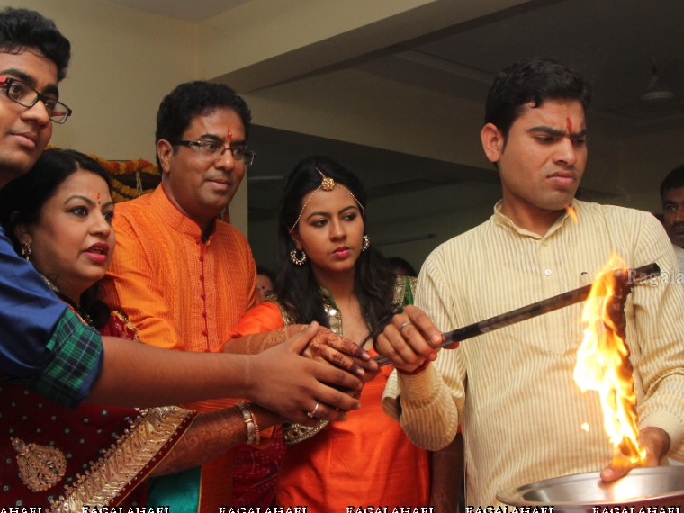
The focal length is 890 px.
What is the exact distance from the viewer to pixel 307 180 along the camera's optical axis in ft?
10.1

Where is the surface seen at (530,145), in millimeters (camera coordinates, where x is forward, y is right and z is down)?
(2150, 452, -267)

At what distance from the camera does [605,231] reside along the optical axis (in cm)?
211

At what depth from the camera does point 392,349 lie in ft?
6.15

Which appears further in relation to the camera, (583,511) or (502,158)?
(502,158)

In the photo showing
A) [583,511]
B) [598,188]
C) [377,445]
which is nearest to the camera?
[583,511]

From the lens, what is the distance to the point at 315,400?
77.0 inches

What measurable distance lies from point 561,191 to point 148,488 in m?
1.18

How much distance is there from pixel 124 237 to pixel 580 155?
56.5 inches

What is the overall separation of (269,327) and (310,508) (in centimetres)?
56

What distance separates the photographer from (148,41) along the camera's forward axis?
19.6 ft

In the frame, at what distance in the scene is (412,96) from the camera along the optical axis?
666cm

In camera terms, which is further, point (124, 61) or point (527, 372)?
point (124, 61)

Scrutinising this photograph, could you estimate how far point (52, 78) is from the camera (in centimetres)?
188

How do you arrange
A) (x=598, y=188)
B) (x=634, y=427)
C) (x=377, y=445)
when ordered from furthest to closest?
(x=598, y=188) → (x=377, y=445) → (x=634, y=427)

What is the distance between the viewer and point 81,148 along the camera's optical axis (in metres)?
5.52

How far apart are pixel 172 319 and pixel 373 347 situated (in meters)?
0.65

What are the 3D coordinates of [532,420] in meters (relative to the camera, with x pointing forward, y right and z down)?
(1.99, 0.42, 0.36)

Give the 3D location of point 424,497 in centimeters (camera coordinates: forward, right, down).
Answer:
(275, 25, 74)

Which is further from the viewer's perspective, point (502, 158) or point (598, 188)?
point (598, 188)

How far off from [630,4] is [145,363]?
3.96 meters

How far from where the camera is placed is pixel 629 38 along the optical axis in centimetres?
509

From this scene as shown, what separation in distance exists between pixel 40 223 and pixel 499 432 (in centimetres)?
119
